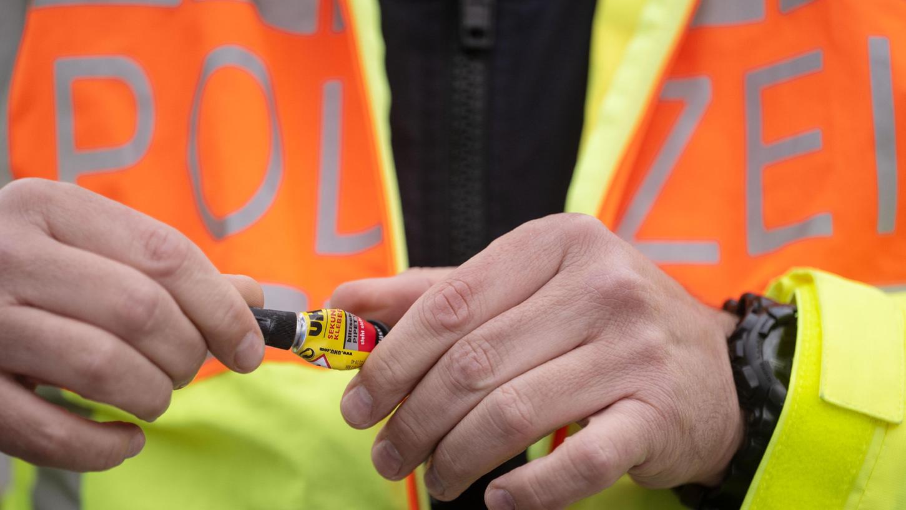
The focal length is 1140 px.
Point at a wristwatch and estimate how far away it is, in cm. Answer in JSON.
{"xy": [753, 392], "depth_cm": 29.4}
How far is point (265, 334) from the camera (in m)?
0.27
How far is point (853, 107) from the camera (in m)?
0.34
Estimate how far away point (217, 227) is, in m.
0.34
